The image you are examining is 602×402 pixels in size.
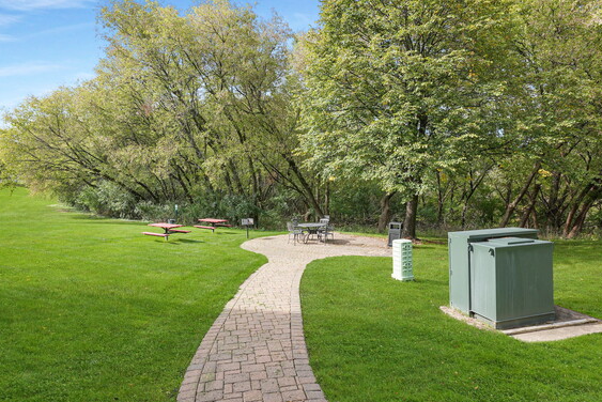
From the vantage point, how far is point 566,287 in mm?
8275

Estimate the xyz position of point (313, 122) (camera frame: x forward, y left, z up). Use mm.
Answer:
(15890, -554, 3415)

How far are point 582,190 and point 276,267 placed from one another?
59.2ft

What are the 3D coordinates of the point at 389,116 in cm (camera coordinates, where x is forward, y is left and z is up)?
(1405, -339, 326)

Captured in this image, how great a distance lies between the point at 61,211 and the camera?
36.3 meters

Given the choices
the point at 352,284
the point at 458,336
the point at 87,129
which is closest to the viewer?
the point at 458,336

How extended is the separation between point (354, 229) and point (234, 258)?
13551 millimetres

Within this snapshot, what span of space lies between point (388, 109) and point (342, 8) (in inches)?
178

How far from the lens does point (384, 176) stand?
13.3m

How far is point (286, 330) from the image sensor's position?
575cm

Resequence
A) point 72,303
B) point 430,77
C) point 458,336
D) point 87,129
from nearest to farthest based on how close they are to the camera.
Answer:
point 458,336
point 72,303
point 430,77
point 87,129

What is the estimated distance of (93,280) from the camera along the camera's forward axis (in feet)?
27.5

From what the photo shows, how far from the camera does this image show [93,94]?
2556cm

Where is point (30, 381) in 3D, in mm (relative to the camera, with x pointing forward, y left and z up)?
(4149, 3066, -2039)

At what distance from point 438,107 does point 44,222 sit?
75.5ft

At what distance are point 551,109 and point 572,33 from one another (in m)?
4.13

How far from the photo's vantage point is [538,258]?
5.78 meters

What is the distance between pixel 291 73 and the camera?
883 inches

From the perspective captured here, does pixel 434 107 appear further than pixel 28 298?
Yes

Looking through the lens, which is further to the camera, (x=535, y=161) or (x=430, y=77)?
(x=535, y=161)

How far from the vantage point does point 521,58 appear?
1592 cm

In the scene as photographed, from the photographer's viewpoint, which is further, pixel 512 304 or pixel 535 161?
pixel 535 161

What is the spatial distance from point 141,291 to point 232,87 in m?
17.7
